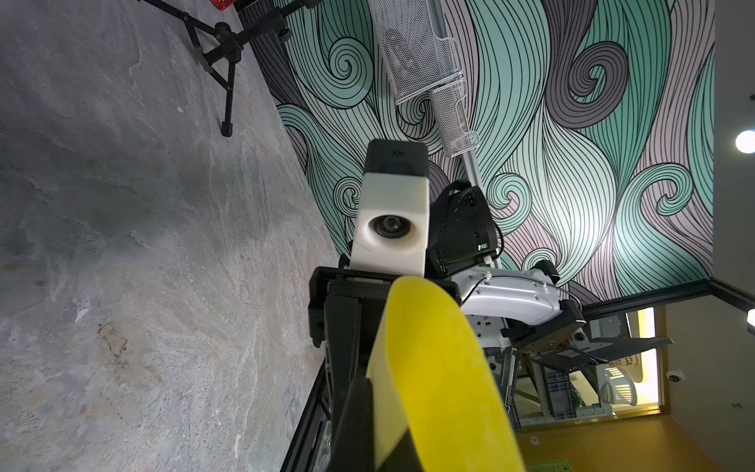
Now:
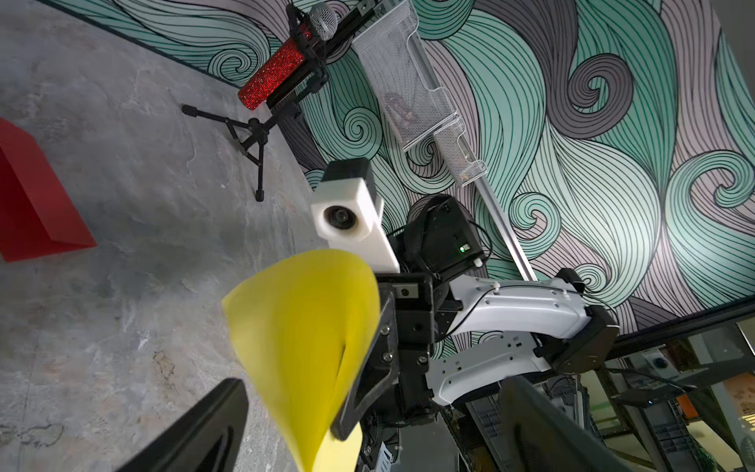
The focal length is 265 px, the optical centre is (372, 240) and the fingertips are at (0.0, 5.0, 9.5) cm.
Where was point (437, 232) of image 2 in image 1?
[457, 226]
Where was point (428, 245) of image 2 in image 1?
[446, 237]
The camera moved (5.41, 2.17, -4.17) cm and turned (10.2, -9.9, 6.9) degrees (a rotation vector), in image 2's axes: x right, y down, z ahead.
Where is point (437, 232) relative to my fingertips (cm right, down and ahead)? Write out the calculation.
Same point in image 1: (457, 226)
Lens distortion: small
Corrected for the turn = (457, 226) rotated by (-10.2, 9.9, -6.9) degrees = (512, 260)
Shift in x = 512 - 437 = 75 px
Pixels from centre = 512 - 372 = 140 px
Depth = (focal length * move right - pixels from centre * move ahead) / shift = (265 * 5.41 - 140 * (-4.17)) / 75 = (1433.65 - (-583.8)) / 75 = 2017.45 / 75 = 26.9 cm
Right of the camera = (x - centre x) * depth / focal length = (437 - 372) * 26.9 / 265 = 6.6 cm
Down from the camera = (y - centre y) * depth / focal length = (232 - 240) * 26.9 / 265 = -0.8 cm
Offset = (right, down, depth) - fingertips = (6.6, -0.8, 26.9) - (0.0, 5.0, 9.5) = (6.6, -5.8, 17.4) cm
Between the fingers? no
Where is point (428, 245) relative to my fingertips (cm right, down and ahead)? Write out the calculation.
Same point in image 1: (446, 237)
Lens distortion: small
Corrected for the turn = (446, 237) rotated by (-10.2, 9.9, -6.9) degrees = (502, 273)
Shift in x = 502 - 428 = 74 px
Pixels from centre = 502 - 372 = 130 px
Depth = (focal length * move right - pixels from centre * move ahead) / shift = (265 * 5.41 - 130 * (-4.17)) / 74 = (1433.65 - (-542.1)) / 74 = 1975.75 / 74 = 26.7 cm
Right of the camera = (x - centre x) * depth / focal length = (428 - 372) * 26.7 / 265 = 5.6 cm
Down from the camera = (y - centre y) * depth / focal length = (245 - 240) * 26.7 / 265 = 0.5 cm
Offset = (right, down, depth) - fingertips = (5.6, 0.5, 26.7) - (0.0, 5.0, 9.5) = (5.6, -4.5, 17.2) cm
Between the fingers? no
